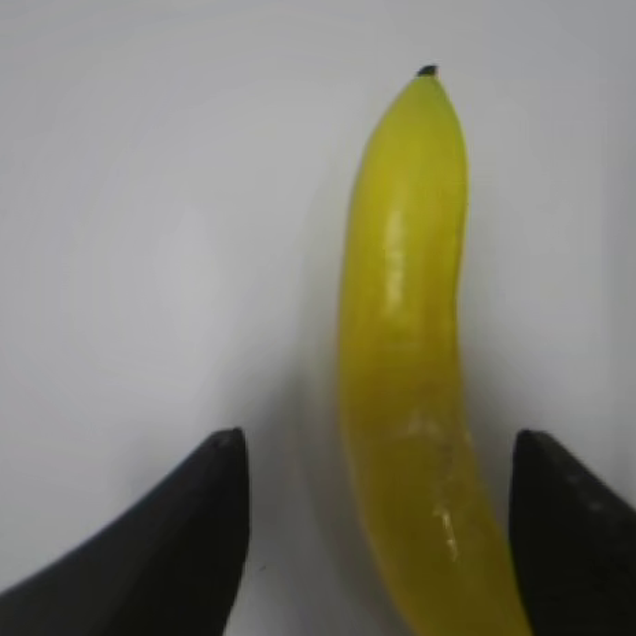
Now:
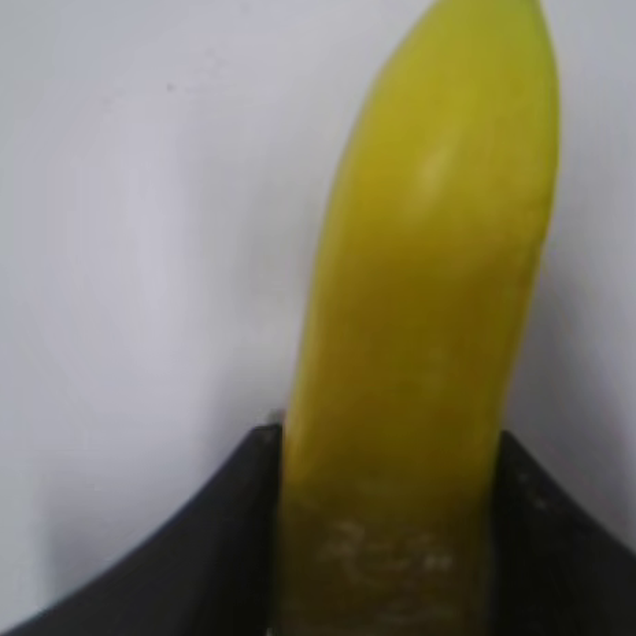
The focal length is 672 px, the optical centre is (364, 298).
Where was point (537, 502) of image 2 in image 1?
on the gripper
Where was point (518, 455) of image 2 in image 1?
on the gripper
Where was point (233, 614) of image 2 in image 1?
on the gripper
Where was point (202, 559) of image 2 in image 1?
on the gripper
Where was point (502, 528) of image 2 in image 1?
on the gripper
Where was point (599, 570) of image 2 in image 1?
on the gripper
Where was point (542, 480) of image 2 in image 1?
on the gripper
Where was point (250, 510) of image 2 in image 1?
on the gripper
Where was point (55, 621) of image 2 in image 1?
on the gripper
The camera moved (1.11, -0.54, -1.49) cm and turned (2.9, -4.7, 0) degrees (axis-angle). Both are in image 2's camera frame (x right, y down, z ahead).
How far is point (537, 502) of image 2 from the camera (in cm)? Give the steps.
Same point in image 1: it moves with the camera, so can't triangulate
Depth ≈ 9.2 cm
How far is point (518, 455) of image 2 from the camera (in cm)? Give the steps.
Same point in image 1: it moves with the camera, so can't triangulate
Depth ≈ 10.6 cm
